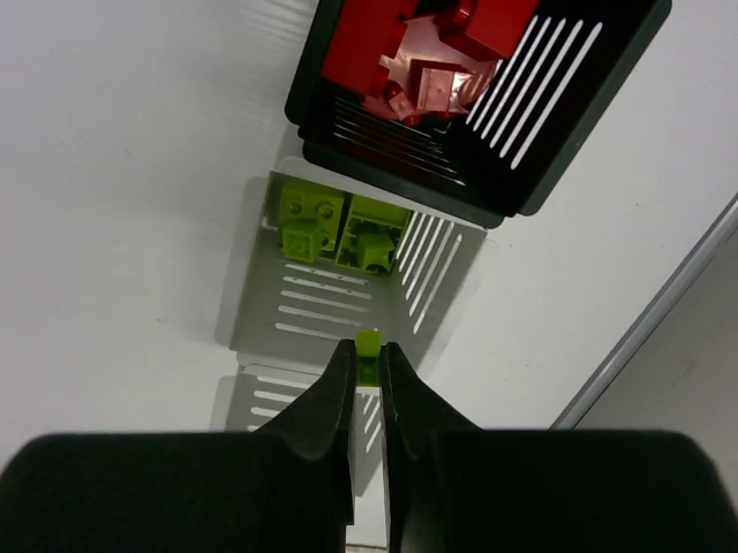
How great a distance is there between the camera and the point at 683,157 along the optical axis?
0.26 m

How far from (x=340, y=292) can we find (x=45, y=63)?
171 mm

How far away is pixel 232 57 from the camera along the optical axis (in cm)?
21.0

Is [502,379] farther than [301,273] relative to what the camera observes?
Yes

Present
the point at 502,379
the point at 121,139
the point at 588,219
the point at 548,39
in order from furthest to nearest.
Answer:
the point at 502,379 → the point at 588,219 → the point at 121,139 → the point at 548,39

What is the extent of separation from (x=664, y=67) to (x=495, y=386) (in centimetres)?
23.0

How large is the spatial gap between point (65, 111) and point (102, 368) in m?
0.17

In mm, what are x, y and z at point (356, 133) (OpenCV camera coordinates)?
(-7, -53, 162)

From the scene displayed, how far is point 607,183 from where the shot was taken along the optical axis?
262mm

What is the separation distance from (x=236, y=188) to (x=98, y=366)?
16.7cm

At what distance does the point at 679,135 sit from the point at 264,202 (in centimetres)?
23.6

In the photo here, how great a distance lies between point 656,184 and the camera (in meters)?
0.27

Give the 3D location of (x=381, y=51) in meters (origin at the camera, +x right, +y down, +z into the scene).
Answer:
(0.001, -0.080, 0.156)

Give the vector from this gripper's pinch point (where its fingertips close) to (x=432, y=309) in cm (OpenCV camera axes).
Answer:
(2.5, -1.0, 3.6)

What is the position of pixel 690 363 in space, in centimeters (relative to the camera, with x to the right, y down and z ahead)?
(24.4, 6.3, 35.0)

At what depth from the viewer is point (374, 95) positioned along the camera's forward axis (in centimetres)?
17.7

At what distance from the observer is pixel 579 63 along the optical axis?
146 millimetres

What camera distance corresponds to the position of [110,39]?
0.20 meters

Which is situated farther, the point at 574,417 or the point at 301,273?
the point at 574,417

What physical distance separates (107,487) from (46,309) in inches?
12.06

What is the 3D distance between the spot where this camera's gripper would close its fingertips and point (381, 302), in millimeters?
87

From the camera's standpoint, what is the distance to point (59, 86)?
21.0 centimetres

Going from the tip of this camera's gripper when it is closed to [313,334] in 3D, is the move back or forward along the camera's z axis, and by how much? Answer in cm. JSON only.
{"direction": "forward", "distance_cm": 4.7}

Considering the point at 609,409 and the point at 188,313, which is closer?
the point at 188,313

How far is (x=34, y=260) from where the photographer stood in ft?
0.84

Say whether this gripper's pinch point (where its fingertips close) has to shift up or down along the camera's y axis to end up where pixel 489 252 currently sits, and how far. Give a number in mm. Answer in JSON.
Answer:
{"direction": "up", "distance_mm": 32}

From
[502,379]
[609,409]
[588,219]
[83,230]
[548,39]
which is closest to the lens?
[548,39]
